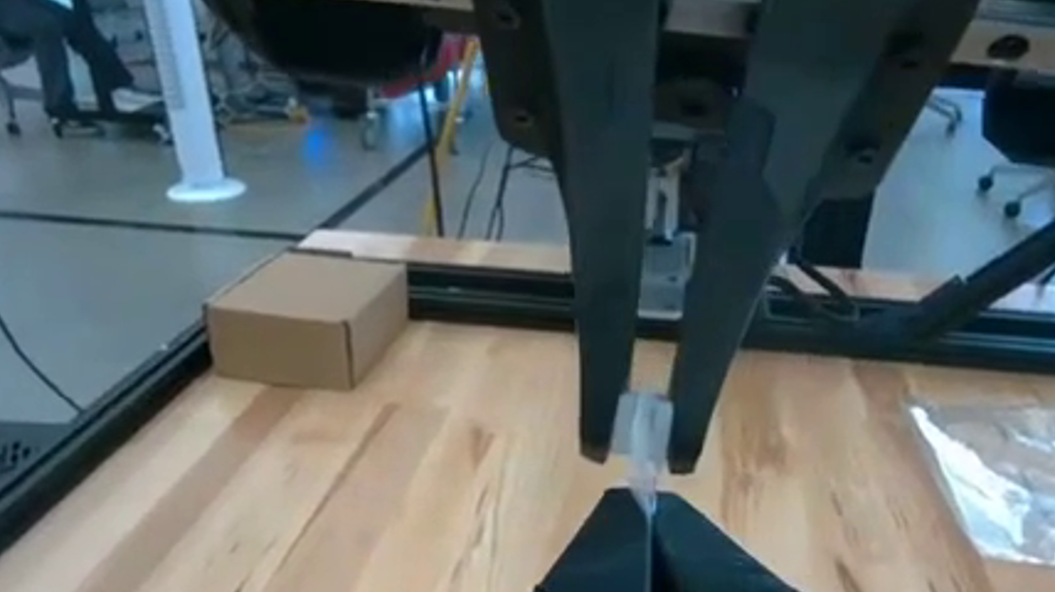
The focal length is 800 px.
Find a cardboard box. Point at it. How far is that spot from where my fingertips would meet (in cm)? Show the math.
Where the fingertips would meet: pixel (644, 534), depth ≈ 11.0 cm
Cardboard box: pixel (304, 321), depth ≈ 52.3 cm
Ahead = object depth − fingertip depth = 52.3 − 11.0 = 41.3 cm
Right of the fingertips ≈ -18.5 cm
Down from the fingertips ≈ -6.7 cm
Straight-line distance = √(ahead² + right² + down²) = √(41.3² + (-18.5)² + (-6.7)²) = 45.7 cm
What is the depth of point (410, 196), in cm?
325.0
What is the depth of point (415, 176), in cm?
347.9
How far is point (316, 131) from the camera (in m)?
4.121
